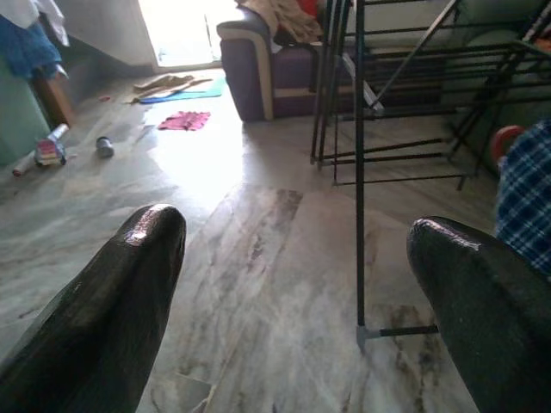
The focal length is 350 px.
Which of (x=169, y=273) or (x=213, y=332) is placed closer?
(x=169, y=273)

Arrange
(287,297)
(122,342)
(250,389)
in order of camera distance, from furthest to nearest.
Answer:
(287,297)
(250,389)
(122,342)

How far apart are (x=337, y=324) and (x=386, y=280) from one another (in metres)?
0.20

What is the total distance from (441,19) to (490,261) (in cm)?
40.8

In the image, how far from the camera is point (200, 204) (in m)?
1.33

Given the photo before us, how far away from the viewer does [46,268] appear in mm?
1133

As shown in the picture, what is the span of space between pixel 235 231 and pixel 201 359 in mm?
451

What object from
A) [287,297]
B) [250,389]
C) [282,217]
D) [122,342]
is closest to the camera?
[122,342]

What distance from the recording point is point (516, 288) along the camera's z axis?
0.205ft

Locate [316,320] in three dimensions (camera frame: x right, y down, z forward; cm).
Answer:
(9.8, 30.0, 91.5)

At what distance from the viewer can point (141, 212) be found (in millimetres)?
90

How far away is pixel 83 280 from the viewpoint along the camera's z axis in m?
0.06

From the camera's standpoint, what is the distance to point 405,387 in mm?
774

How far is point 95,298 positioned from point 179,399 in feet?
2.83

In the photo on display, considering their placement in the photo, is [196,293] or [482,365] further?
[196,293]

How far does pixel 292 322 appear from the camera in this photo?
916 mm

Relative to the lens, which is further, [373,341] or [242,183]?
[242,183]

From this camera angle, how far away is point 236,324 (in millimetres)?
923

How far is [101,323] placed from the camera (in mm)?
58

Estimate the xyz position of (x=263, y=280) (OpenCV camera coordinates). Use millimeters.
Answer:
(-46, 221, 1027)

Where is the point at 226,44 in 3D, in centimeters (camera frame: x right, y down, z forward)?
(-23.1, -71.7, 155.8)

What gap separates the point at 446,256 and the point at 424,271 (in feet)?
0.04

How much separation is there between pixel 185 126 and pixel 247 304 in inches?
46.28
